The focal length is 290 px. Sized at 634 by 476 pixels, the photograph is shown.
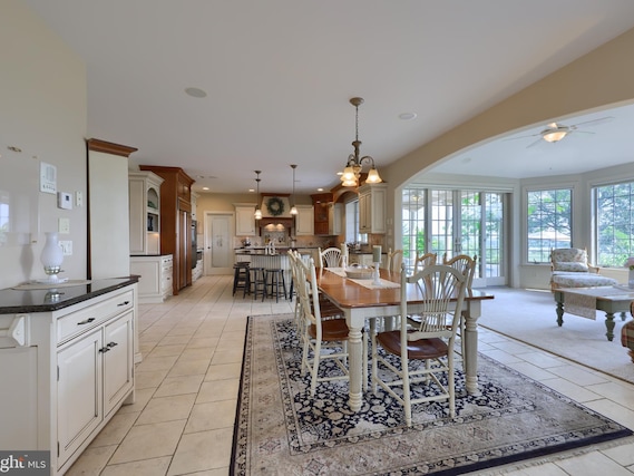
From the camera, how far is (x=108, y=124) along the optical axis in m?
3.90

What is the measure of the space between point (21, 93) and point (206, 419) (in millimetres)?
2375

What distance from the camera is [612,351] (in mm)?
2900

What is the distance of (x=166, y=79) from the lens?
279 centimetres

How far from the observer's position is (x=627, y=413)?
1.87 m

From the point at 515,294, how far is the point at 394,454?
5787 mm

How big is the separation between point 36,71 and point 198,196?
25.7 feet

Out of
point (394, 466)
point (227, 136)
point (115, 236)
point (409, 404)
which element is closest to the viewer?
point (394, 466)

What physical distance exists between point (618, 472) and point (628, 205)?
629 centimetres

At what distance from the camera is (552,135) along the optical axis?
349 cm

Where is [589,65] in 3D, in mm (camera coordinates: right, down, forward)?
(2203, -1392, 2221)

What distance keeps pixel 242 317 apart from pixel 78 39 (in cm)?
357

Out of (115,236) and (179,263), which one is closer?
(115,236)

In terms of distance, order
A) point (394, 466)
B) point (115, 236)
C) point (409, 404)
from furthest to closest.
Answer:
point (115, 236) → point (409, 404) → point (394, 466)

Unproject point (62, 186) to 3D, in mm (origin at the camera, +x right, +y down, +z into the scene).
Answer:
(-1881, -382, 2233)

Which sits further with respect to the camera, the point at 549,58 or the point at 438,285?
the point at 549,58

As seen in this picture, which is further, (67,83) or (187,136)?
(187,136)

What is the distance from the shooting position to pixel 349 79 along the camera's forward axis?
2724 mm

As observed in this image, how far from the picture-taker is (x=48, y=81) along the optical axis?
2109 mm

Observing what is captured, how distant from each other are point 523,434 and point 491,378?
73 centimetres

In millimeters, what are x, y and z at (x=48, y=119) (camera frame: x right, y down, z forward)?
(-1851, -818, 2083)

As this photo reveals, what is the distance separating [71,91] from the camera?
7.80 ft

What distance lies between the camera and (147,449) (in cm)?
169
